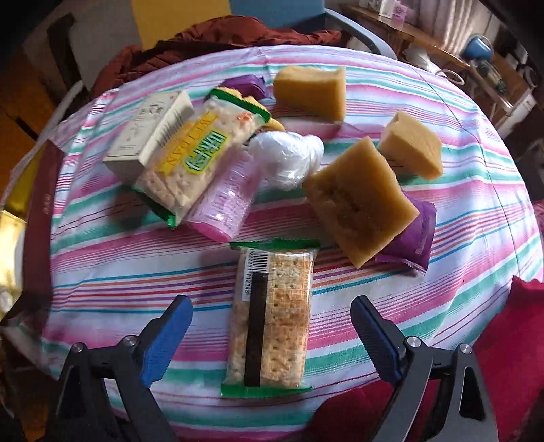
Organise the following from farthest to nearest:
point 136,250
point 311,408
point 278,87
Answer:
point 278,87 → point 136,250 → point 311,408

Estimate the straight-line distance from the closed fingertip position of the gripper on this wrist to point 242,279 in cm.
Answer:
2.2

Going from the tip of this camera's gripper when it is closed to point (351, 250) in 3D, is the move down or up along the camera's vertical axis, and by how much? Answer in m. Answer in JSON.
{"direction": "up", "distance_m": 0.029}

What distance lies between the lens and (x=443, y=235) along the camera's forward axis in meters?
0.152

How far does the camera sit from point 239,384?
0.111m

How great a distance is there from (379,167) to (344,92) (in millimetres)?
115

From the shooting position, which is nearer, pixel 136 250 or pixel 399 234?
pixel 399 234

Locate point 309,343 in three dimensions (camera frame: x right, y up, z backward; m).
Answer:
(0.027, -0.074, -0.133)

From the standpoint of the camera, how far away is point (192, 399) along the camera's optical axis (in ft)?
0.393

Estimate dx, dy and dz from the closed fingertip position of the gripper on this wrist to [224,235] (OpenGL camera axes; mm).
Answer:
(-32, 38, -6)

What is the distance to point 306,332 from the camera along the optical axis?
12.0 cm

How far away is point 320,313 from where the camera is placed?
0.459 ft

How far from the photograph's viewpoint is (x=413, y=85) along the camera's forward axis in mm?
237

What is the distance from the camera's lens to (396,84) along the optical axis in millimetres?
232

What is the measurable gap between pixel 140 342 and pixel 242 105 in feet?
0.543

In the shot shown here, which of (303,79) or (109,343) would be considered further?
(303,79)

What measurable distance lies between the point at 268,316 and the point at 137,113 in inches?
8.66

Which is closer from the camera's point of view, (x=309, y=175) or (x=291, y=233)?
(x=309, y=175)

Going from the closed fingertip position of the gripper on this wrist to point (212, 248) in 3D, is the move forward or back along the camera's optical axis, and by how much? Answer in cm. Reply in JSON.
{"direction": "forward", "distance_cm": 2.8}

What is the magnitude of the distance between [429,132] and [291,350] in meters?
0.241

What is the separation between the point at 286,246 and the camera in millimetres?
140

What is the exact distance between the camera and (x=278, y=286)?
12.8 centimetres

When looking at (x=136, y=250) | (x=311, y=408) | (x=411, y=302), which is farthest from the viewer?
(x=136, y=250)

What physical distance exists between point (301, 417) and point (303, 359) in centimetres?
5.9

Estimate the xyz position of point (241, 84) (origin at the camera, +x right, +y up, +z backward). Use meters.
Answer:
(-0.032, 0.168, -0.183)

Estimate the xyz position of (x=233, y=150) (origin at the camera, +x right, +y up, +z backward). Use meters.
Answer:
(-0.026, 0.061, -0.135)

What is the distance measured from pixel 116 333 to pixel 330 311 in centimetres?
18.5
